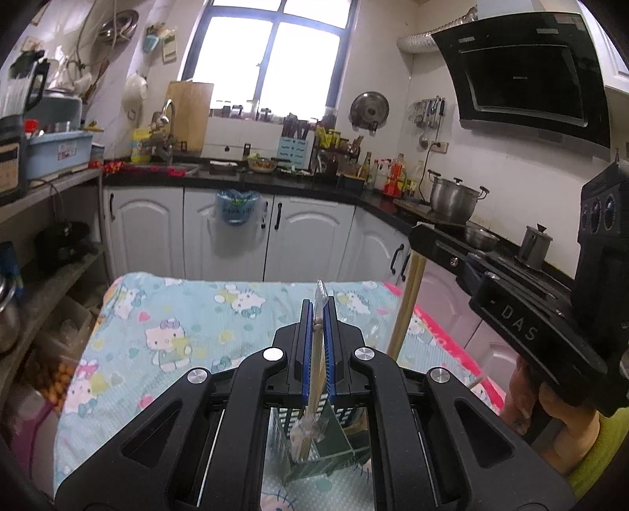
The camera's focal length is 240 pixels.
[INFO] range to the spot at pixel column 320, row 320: 0.11 m
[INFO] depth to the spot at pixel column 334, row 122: 1.52 m
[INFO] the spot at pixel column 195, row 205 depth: 0.96 m
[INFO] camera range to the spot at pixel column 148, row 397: 0.24 m
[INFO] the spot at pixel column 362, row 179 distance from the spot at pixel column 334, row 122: 0.49 m
